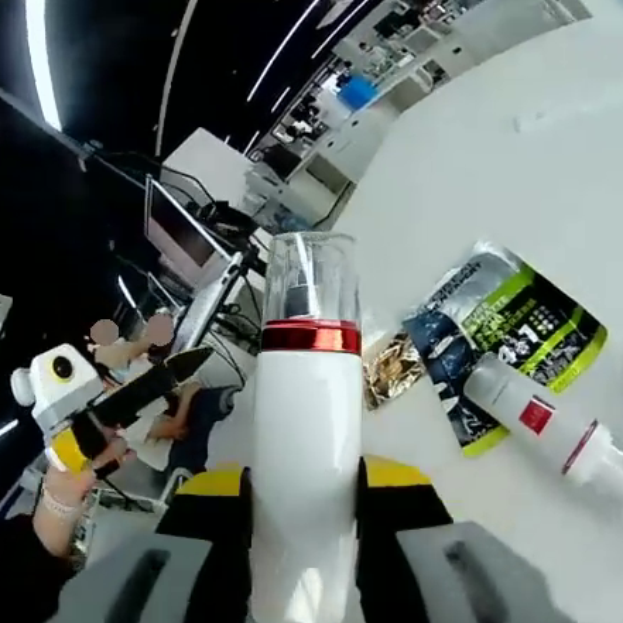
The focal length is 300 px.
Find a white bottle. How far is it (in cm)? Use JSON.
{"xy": [308, 411], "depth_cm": 9.2}
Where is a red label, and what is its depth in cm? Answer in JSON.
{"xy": [537, 414], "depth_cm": 10.2}
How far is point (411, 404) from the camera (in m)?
0.210
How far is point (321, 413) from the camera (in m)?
0.092
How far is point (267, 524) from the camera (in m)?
0.084
